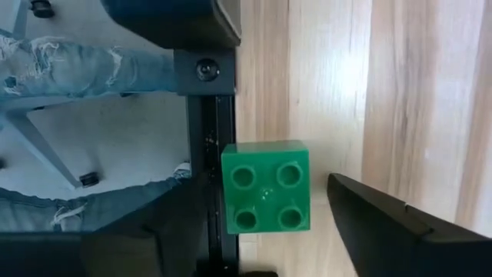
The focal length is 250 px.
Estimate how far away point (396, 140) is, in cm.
10.7
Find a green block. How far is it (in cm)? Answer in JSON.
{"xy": [265, 166], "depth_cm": 8.9}
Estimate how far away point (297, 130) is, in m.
0.11
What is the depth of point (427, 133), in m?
0.11
